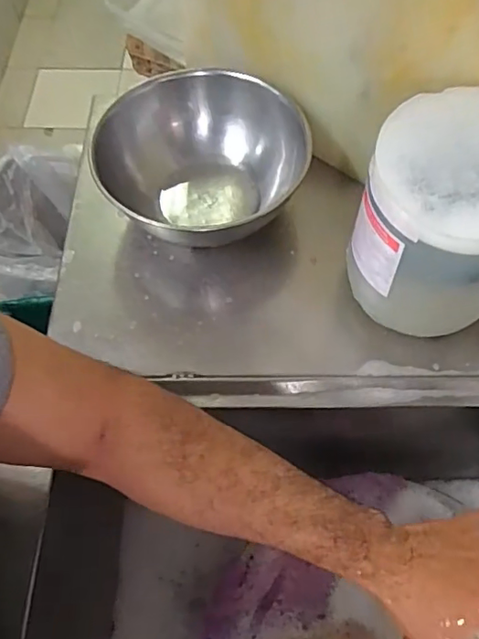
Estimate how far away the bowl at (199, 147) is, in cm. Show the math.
Edges: (88, 155), (312, 155)
Real span ~ 24.1 cm
Span in the image = 312 - 88 = 224 px
Focal length ~ 550 px
Depth = focal length * real span / span in the image = 550 * 24.1 / 224 = 59.2 cm
